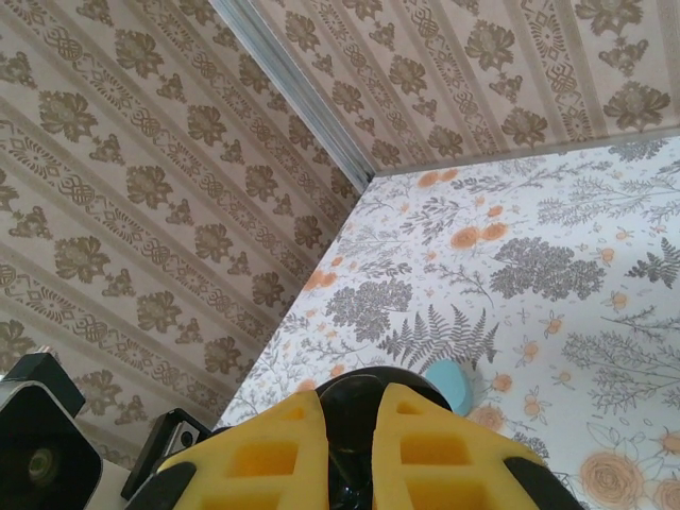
Q: depth from camera for pixel (350, 307)
Give it in inches. Reply in plain English.
A: Estimated at 24.6 in.
Q: I'd like the distance from the camera to pixel (588, 44). Give it in inches. Reply in plain English.
A: 19.1 in from the camera.
Q: What's the depth to pixel (112, 343) in inches? Reply in plain English.
A: It's about 23.9 in away.
